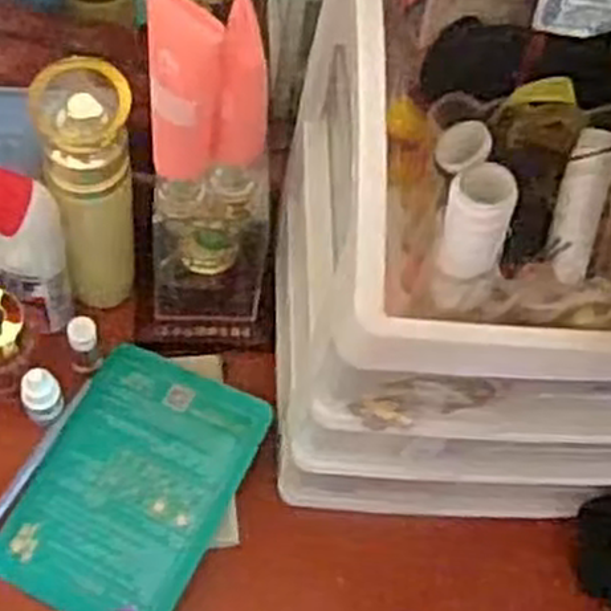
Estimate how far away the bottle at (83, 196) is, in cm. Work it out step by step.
Edges: (79, 57), (84, 308)
Actual size ≈ 12.7 cm
Size in the image = sqrt((84 - 79)^2 + (308 - 57)^2) = 251 px
Focal length ≈ 1030 px
Depth = focal length * actual size / size in the image = 1030 * 12.7 / 251 = 52.1 cm
